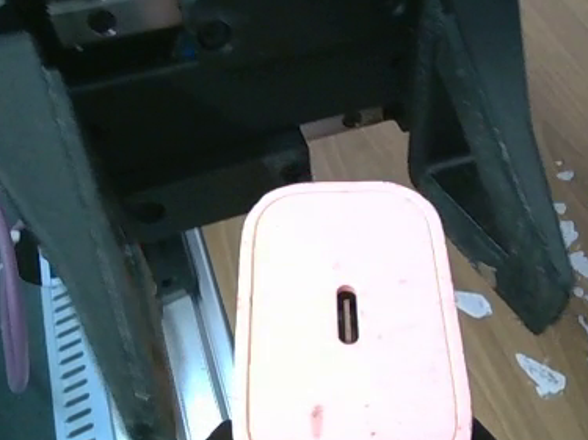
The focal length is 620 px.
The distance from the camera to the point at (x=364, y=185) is 86 millimetres.
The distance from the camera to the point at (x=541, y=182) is 110 millimetres.
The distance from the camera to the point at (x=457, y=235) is 143 millimetres.
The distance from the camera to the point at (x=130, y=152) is 154 millimetres.
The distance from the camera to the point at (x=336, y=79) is 157 millimetres.
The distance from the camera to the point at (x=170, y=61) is 142 millimetres.
